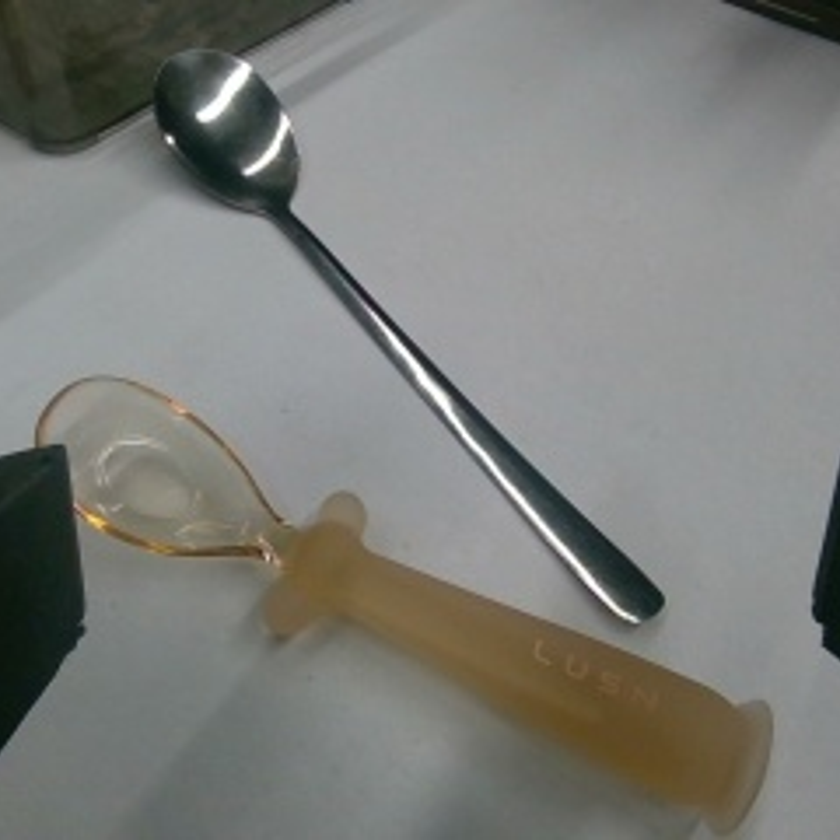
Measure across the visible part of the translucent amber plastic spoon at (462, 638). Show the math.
True size ≈ 14.1 cm
Opposite edges: (39, 422), (756, 789)
Apparent size = √((756 − 39)² + (789 − 422)²) = 805 px
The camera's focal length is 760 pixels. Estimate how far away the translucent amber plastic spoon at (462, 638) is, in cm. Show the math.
Depth = focal length × true size ÷ apparent size = 760 × 14.1 ÷ 805 = 13.3 cm
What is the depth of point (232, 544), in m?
0.139
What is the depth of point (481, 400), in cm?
16.8
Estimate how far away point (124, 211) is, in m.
0.195
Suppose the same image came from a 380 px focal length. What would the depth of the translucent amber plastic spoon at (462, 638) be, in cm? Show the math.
Depth = focal length × true size ÷ apparent size = 380 × 14.1 ÷ 805 = 6.7 cm
